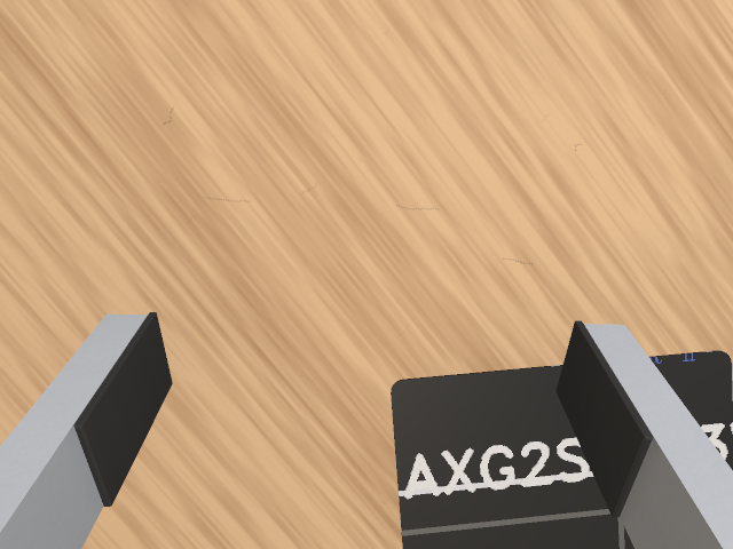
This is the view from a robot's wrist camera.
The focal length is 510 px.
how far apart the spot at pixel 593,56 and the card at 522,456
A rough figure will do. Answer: ~99 millimetres
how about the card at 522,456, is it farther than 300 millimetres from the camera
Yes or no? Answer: no
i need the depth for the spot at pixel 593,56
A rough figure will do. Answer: ~122 millimetres
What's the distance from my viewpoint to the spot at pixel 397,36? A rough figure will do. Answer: ~119 millimetres
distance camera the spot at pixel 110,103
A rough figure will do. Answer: ~117 millimetres
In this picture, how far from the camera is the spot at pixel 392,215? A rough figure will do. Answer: ~122 millimetres
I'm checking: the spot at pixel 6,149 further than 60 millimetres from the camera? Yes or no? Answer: yes
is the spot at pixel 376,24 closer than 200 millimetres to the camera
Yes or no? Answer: yes
